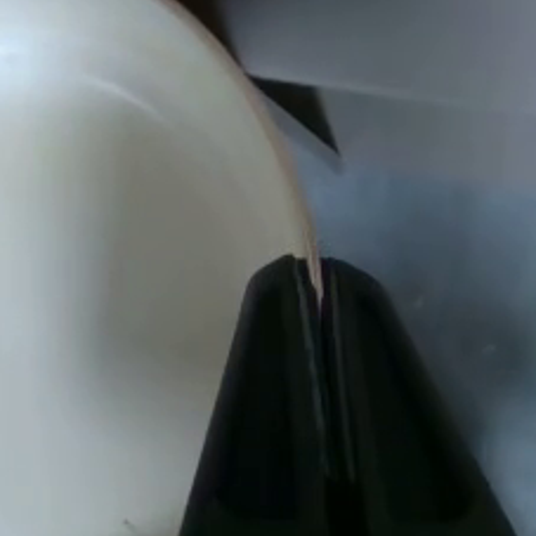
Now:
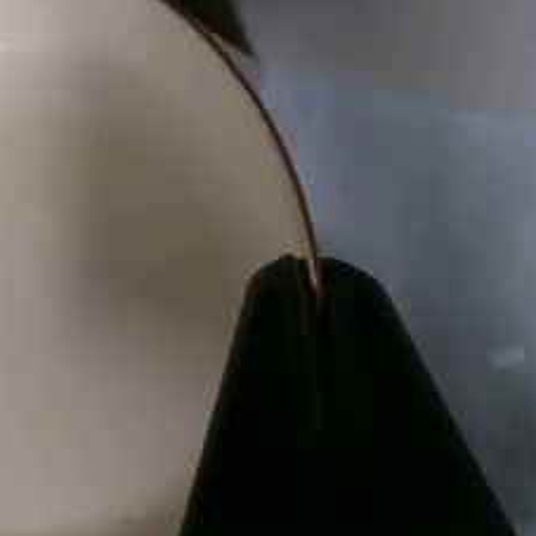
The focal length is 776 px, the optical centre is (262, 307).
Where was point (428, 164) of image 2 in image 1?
[458, 229]
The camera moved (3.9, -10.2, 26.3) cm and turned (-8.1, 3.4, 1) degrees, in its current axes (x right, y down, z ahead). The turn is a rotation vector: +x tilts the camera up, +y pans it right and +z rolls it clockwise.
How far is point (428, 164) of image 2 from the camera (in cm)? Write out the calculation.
Match in image 1: (458, 229)
Lens distortion: small
Without the rotation = (458, 229) rotated by (8.1, -3.4, -1) degrees = (411, 115)
Parallax in y = 115 - 164 = -49 px
Pixels from centre = 115 - 307 = -192 px
Depth = (focal length * move down - pixels from centre * move ahead) / parallax = (776 * (-10.2) - (-192) * 26.3) / (-49) = (-7915.2 - (-5049.6)) / (-49) = -2865.6 / (-49) = 58.5 cm
